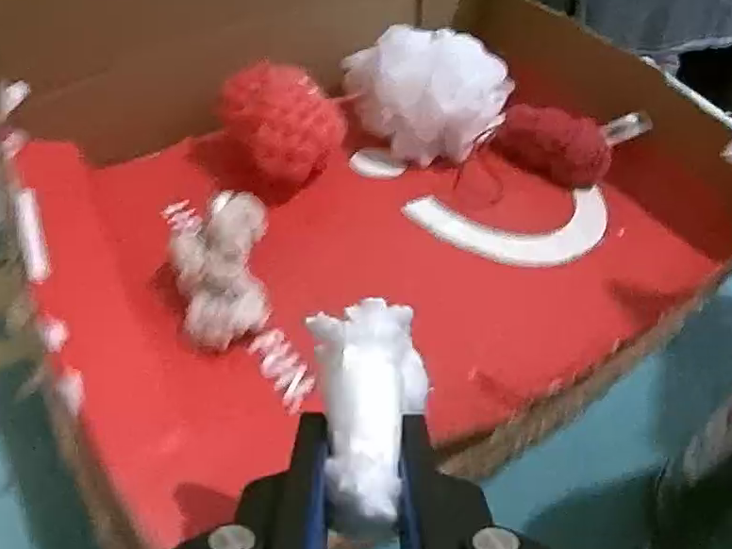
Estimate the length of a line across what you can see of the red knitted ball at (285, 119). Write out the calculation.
Physical size ≈ 5.4 cm
Edge pixels: (243, 157), (321, 88)
Size in the image = √((321 − 243)² + (157 − 88)²) = 104 px
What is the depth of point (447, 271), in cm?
27.3
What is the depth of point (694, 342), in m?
0.259
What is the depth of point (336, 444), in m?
0.109
